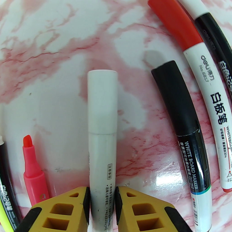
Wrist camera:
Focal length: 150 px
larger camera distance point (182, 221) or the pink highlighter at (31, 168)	The pink highlighter at (31, 168)
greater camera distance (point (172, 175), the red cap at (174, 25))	Point (172, 175)
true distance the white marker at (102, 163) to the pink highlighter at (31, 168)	4.6cm
